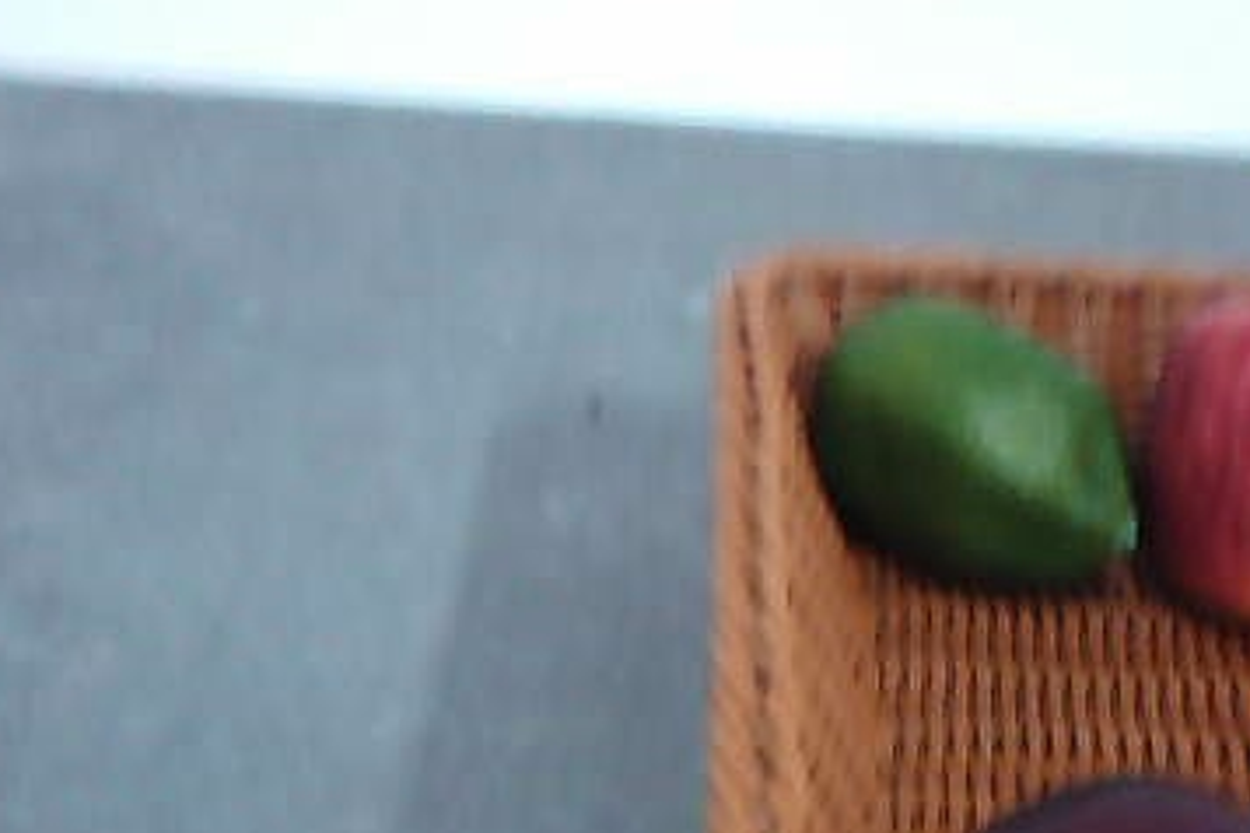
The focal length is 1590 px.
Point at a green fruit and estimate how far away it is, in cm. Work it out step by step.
Location: (968, 442)
Edge pixels: (821, 372), (1137, 538)
Span in pixels = √((1137 - 821)² + (538 - 372)²) = 357 px
True span ≈ 8.2 cm
Depth = focal length × true span / span in pixels = 1590 × 8.2 / 357 = 36.5 cm
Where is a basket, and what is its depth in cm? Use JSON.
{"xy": [898, 705], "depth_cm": 33.4}
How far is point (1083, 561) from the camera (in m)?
0.352
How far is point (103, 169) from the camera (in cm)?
59.4
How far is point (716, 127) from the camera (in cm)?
70.6
